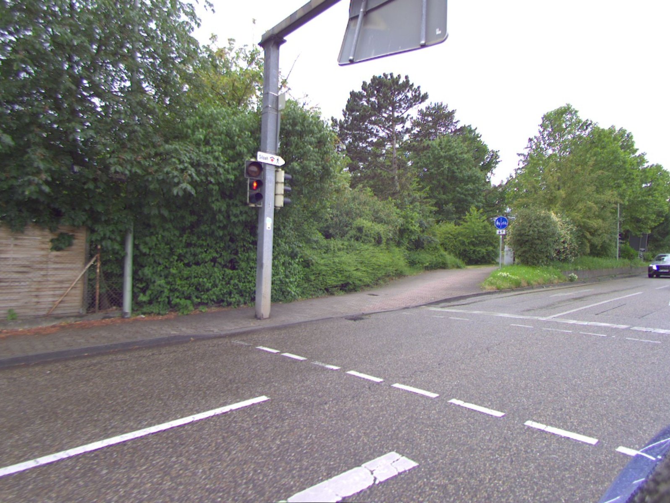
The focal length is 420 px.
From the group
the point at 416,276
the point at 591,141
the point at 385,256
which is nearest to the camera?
the point at 385,256

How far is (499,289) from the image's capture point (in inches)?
631

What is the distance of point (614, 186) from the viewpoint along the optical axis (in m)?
29.8

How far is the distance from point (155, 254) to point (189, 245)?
0.92m

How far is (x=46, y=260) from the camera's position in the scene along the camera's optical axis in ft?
25.4

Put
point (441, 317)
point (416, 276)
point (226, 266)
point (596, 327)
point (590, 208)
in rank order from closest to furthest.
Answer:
point (596, 327), point (441, 317), point (226, 266), point (416, 276), point (590, 208)

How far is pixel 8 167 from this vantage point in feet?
22.8

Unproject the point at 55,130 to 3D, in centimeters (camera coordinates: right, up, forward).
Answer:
(-505, 209, 726)

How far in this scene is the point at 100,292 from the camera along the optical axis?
868 cm

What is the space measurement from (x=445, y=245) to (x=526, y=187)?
29.9ft

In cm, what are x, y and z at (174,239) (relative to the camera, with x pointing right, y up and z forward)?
(-359, 25, 913)

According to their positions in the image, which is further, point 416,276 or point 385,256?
point 416,276

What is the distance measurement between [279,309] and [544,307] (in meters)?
7.25

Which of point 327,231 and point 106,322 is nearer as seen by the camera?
point 106,322

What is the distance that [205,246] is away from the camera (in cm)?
967

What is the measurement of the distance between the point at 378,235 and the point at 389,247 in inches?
87.6

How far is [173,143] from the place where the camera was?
7.51 meters

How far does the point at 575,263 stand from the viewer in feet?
79.1

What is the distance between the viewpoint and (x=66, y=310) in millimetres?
7960

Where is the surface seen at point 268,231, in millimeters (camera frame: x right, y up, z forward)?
(-1863, 531, 11447)

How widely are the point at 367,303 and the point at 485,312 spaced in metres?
3.10

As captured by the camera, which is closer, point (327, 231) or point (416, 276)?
point (327, 231)

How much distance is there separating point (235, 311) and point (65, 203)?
13.4ft
